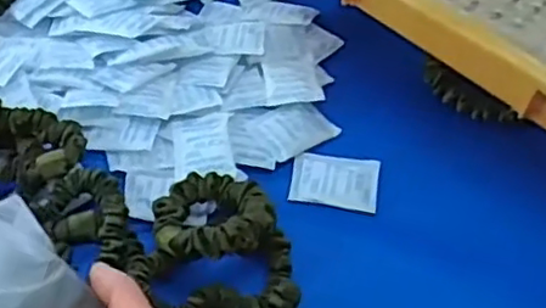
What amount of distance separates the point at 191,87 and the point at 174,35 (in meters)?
0.041

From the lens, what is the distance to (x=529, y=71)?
1.248 feet

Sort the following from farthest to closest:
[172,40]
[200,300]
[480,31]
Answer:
[172,40] → [480,31] → [200,300]

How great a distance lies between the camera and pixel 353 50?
48.1 cm

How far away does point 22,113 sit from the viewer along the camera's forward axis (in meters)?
0.390

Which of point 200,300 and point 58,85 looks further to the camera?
point 58,85

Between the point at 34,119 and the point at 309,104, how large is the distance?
15.9cm

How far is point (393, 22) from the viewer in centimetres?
44.0

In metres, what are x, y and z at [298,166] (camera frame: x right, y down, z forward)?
(0.014, 0.007, 0.417)

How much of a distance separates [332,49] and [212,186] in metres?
0.147

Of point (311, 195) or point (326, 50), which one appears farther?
point (326, 50)

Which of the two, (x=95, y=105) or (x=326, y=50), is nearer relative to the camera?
(x=95, y=105)

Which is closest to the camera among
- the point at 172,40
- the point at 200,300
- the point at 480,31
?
the point at 200,300

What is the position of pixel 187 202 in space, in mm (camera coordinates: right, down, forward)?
(-43, 25, 375)

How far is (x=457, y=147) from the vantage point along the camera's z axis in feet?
1.411

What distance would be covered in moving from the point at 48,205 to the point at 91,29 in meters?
0.132

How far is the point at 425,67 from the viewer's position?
45.4 cm

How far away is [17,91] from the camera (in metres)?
0.422

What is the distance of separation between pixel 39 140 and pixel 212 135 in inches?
3.75

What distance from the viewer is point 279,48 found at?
469 mm

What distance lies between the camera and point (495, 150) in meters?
0.426

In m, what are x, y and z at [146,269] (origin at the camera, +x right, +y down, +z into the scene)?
(-0.060, 0.055, 0.351)

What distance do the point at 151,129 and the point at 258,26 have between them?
0.349 feet
